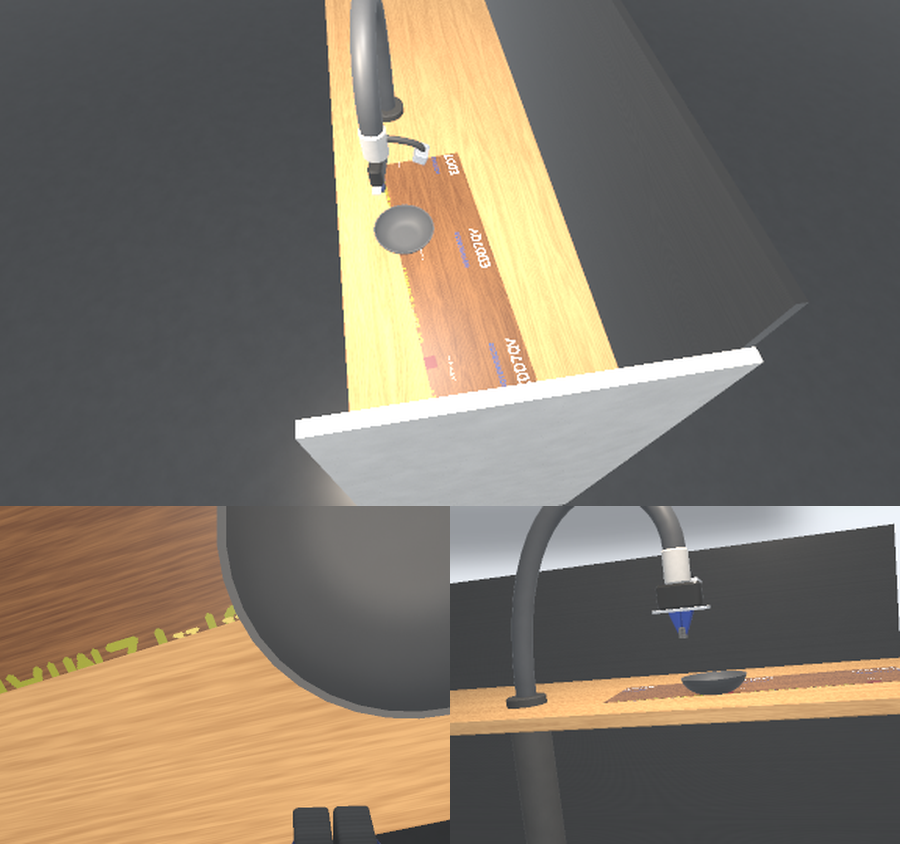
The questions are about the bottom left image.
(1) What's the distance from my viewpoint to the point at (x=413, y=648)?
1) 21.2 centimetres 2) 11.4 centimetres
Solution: 1
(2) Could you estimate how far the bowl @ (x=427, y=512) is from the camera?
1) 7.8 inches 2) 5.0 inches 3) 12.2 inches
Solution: 1
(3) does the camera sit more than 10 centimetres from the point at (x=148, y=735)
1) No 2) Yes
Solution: 2
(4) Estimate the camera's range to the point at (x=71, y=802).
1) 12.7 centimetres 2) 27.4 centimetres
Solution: 2
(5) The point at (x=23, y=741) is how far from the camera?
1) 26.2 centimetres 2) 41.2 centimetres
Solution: 1
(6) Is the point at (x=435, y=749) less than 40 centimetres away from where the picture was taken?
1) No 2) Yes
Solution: 2
